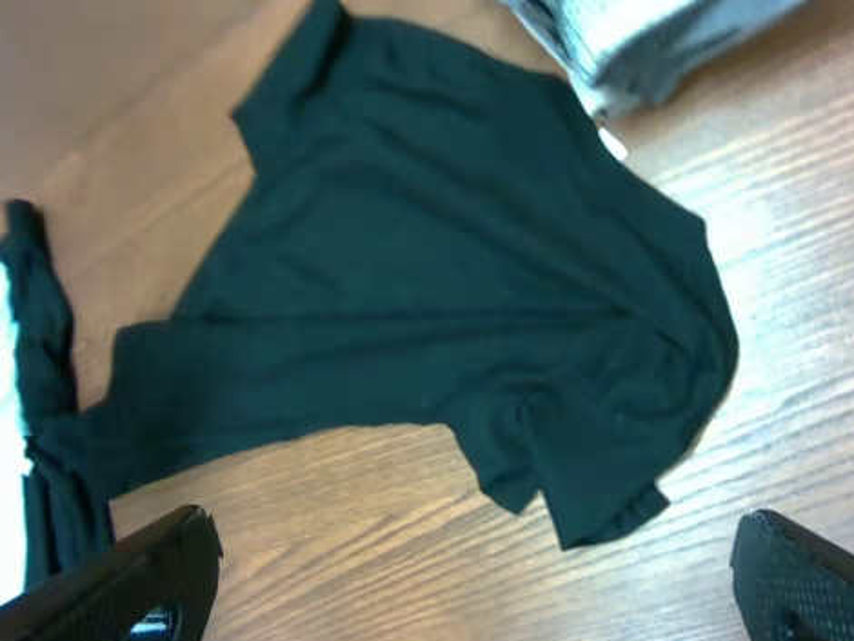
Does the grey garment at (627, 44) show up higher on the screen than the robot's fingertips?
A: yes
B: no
A
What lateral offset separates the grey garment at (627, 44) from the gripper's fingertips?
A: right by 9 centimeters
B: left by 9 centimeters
A
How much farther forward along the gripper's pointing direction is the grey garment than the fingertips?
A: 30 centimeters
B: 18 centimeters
A
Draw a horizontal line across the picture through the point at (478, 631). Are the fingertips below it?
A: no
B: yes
A
